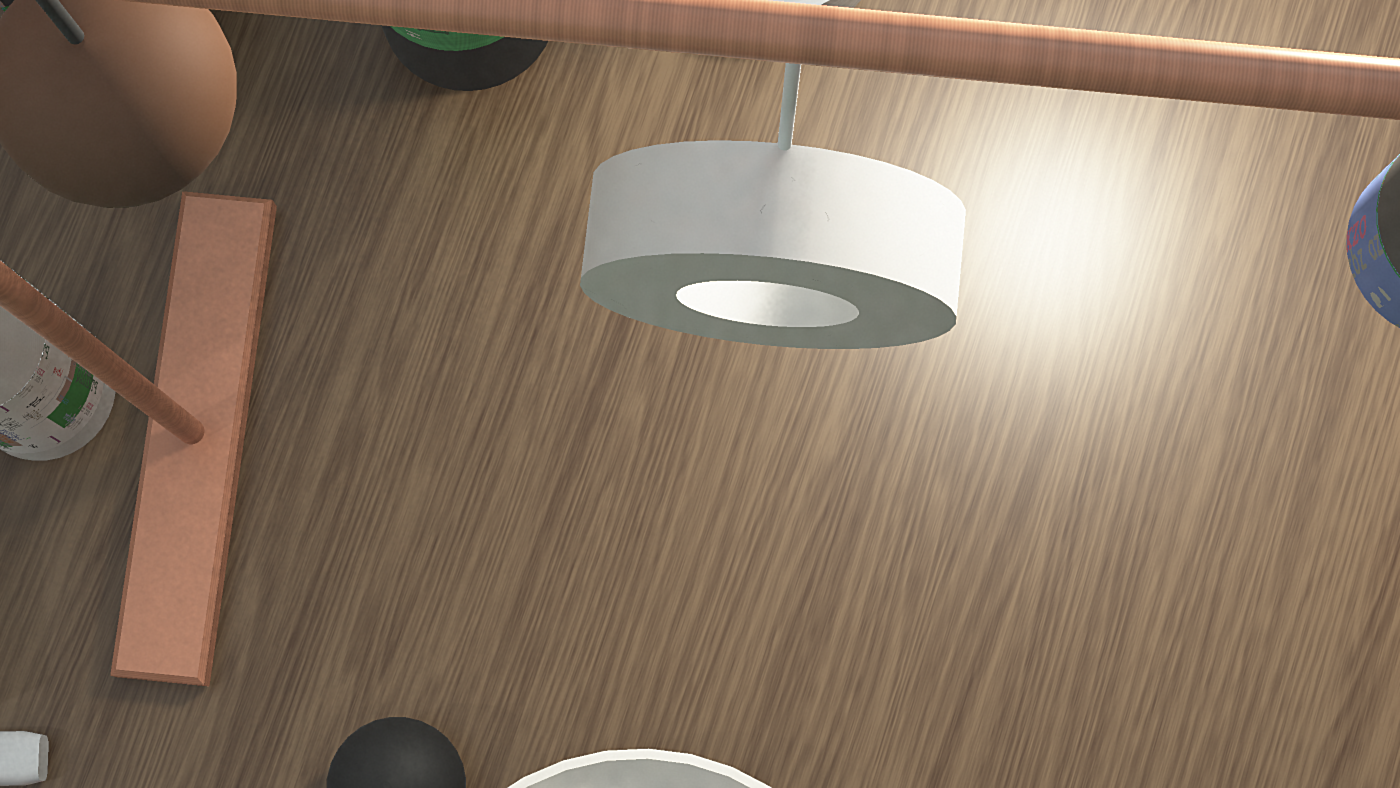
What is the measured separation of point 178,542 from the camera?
2.349 ft

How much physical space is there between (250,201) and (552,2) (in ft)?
1.471

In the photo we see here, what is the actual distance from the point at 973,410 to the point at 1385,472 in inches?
5.34

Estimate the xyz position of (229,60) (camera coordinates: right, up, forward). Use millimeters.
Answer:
(-76, 54, 361)

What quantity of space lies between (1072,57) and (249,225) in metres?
0.473

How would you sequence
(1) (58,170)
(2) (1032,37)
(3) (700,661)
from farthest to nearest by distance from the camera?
(3) (700,661) > (1) (58,170) > (2) (1032,37)

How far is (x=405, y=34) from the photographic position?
715 millimetres

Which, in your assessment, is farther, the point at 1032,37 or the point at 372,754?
the point at 372,754

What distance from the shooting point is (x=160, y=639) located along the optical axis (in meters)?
0.710

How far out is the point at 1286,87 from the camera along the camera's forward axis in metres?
0.306

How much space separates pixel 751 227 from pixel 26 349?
351mm

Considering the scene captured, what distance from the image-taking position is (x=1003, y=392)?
737 mm

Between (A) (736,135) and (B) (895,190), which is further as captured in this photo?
(A) (736,135)

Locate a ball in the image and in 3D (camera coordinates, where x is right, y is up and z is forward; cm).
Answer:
(114, 98), at (-9.0, 4.5, 34.5)

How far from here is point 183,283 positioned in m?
0.732

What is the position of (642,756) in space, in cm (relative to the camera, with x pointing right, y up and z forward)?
(-1.8, -11.1, 68.4)

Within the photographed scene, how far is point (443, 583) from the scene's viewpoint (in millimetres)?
725

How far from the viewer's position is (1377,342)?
2.426 ft
